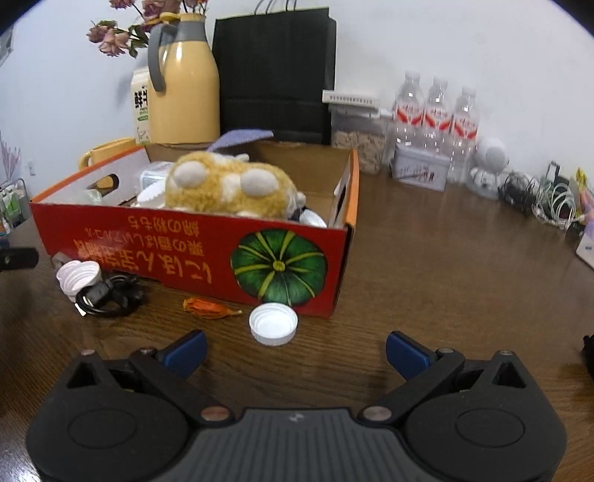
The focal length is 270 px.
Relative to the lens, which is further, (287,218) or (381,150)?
(381,150)

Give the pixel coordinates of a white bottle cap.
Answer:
(274, 323)

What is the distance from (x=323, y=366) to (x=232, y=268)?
8.2 centimetres

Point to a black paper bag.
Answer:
(275, 71)

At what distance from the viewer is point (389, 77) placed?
46.7cm

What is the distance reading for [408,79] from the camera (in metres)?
0.43

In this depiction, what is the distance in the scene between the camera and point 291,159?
34.2cm

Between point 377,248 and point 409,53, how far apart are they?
1.613 feet

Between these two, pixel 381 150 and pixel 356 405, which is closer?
pixel 356 405

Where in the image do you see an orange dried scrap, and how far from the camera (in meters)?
[208,308], 0.174 meters

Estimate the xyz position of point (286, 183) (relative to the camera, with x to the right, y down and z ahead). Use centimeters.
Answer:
(-0.8, -5.8, 18.4)

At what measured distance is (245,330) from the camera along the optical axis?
0.571 ft

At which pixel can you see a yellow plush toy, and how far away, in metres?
(230,189), 0.179 metres

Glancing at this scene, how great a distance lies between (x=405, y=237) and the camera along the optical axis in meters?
0.29

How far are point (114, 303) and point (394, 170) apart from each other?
0.47 metres

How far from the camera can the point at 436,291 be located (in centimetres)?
21.6

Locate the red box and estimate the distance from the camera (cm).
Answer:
(193, 256), 17.2 cm

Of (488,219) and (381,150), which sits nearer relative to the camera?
(488,219)

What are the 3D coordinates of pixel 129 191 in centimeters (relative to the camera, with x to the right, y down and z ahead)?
(-24.4, -11.1, 33.9)

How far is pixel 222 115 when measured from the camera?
505 mm

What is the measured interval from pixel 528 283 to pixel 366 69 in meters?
0.52

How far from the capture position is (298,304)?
178mm

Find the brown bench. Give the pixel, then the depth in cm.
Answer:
(446, 282), 22.8 cm
